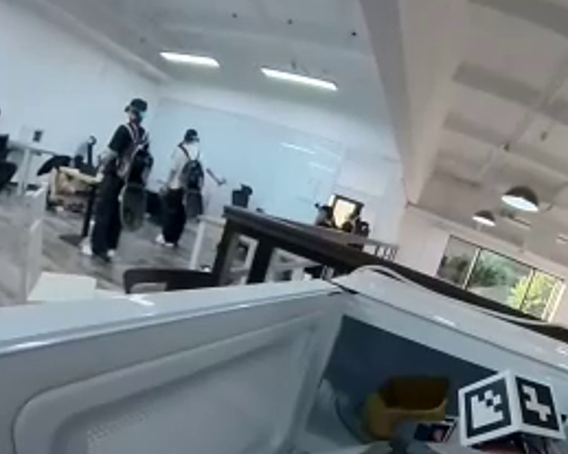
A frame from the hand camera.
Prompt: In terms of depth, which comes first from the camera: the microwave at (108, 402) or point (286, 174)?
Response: The microwave at (108, 402).

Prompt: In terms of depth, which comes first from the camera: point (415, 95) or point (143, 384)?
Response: Point (143, 384).

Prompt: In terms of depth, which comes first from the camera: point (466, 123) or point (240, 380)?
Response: Point (240, 380).

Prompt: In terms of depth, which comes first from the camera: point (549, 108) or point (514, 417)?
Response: Point (514, 417).

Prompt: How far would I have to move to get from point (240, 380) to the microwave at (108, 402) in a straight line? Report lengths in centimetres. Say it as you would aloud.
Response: Twelve centimetres.

